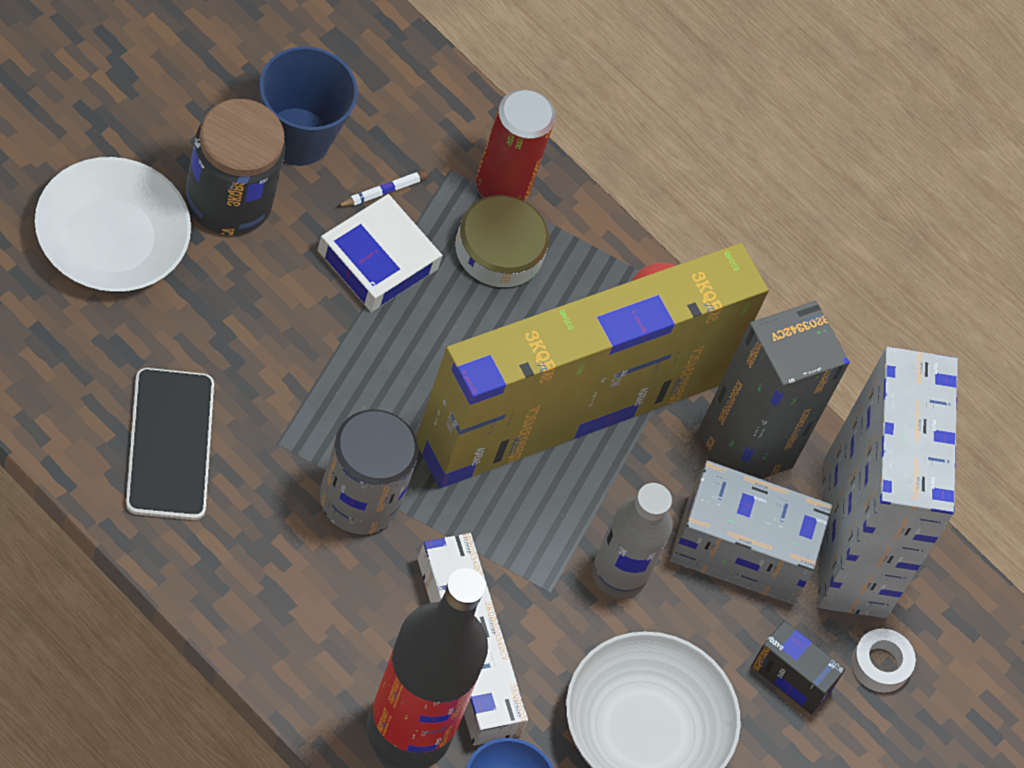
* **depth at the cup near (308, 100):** 11.5 feet
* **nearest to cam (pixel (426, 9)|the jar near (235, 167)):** the jar near (235, 167)
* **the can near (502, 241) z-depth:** 11.3 feet
